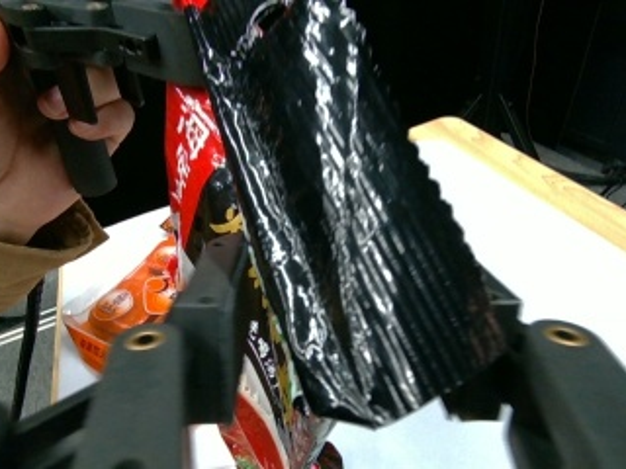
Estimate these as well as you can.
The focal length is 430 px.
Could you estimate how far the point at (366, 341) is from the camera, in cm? 6.3
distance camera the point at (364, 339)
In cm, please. 6.3
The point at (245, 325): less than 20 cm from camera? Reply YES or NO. YES
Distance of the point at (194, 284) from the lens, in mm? 83
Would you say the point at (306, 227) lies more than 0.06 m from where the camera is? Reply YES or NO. YES
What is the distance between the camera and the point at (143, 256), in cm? 46.3
